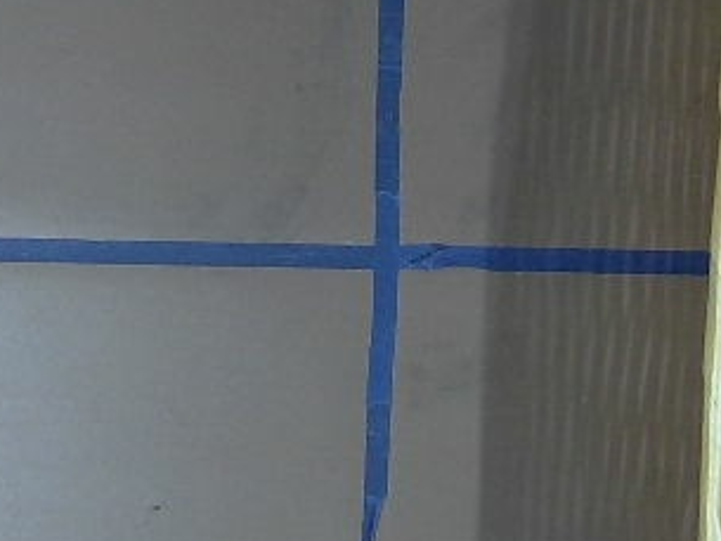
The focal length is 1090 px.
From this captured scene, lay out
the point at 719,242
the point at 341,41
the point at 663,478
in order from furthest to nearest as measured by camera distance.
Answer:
the point at 663,478 → the point at 341,41 → the point at 719,242

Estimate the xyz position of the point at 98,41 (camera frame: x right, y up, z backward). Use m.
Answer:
(-0.106, 0.093, -0.435)

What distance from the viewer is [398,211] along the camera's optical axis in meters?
0.451

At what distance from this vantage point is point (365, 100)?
444mm

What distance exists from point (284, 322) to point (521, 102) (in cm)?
13.2

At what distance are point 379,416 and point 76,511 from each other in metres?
0.136

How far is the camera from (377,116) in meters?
0.446

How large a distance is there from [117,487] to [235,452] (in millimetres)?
53

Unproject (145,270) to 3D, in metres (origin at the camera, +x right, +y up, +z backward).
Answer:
(-0.089, 0.000, -0.449)

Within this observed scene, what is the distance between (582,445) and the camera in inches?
18.43

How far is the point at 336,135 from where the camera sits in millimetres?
446

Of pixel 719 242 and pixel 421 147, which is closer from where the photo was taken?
pixel 719 242

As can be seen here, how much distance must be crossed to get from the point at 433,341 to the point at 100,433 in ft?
0.479

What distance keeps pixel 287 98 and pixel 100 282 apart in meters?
0.109

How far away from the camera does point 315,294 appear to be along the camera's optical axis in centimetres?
45.4

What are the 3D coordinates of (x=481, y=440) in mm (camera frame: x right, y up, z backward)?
(50, -72, -465)

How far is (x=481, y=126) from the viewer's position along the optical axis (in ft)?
1.472

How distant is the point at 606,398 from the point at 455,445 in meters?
0.066

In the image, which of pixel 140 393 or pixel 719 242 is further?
pixel 140 393

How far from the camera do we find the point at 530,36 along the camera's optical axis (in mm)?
445

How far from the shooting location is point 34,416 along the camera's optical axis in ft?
1.492

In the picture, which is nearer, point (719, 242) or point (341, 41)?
point (719, 242)

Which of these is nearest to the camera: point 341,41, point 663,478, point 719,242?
point 719,242
